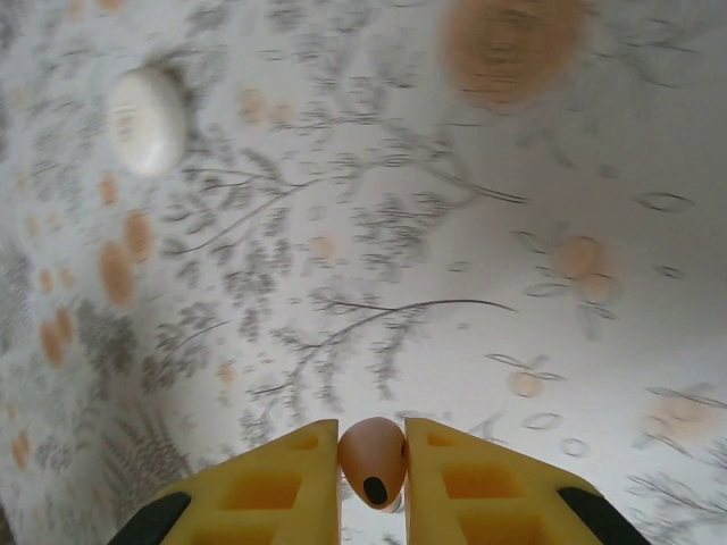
- Quick check: how far is the white disc at pixel (x=145, y=119) from point (x=566, y=327)? In centimeters, please. Round it.
- 19 cm
- How far off is the white disc at pixel (x=145, y=119) from whoever took this picture? In centimeters, please. Round it.
- 20 cm
- Of point (x=264, y=337) and point (x=566, y=327), which sits deeper in the scene?
- point (x=264, y=337)
